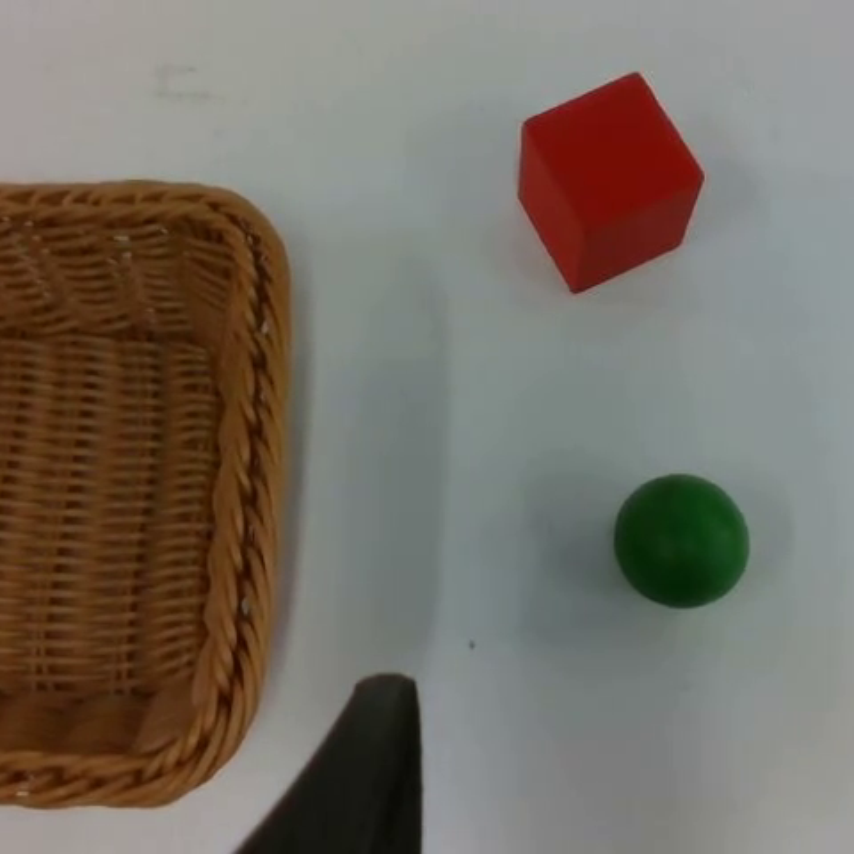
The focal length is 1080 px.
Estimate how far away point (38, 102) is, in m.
0.447
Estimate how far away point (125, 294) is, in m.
0.386
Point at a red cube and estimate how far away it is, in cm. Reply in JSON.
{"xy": [611, 178], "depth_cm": 37.9}
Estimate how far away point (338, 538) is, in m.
0.385
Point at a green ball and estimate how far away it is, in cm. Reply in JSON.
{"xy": [682, 539], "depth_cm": 34.4}
